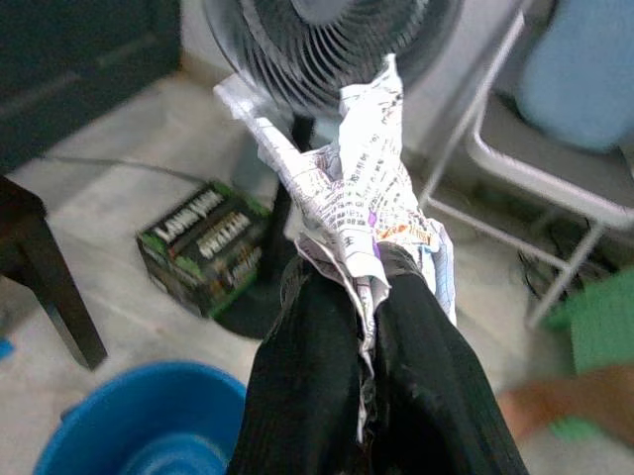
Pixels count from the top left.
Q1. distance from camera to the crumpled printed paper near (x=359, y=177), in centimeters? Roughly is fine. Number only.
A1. 9

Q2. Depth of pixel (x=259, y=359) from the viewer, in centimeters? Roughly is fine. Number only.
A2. 6

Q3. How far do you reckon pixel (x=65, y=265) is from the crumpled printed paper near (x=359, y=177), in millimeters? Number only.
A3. 577

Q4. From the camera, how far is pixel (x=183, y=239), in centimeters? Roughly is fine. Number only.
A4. 79

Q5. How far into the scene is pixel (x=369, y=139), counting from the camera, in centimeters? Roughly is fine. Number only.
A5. 10

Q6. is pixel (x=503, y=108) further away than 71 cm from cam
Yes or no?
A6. Yes

